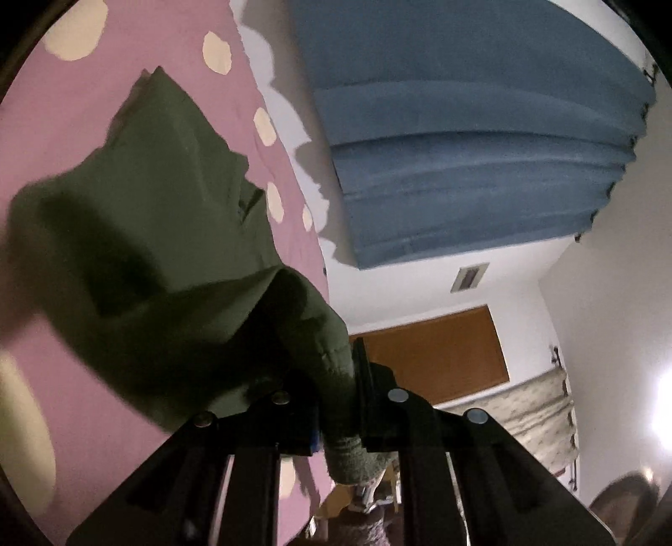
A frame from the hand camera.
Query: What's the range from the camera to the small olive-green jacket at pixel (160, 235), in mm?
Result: Approximately 192 millimeters.
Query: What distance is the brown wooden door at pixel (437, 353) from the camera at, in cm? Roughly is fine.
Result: Estimated at 219 centimeters.
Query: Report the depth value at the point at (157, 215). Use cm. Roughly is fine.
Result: 19 centimeters or so.
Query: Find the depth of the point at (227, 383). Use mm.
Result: 111 millimeters or so.
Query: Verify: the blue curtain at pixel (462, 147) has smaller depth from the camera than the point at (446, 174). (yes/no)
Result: Yes.
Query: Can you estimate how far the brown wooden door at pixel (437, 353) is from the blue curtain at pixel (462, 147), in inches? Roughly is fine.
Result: Around 74 inches.
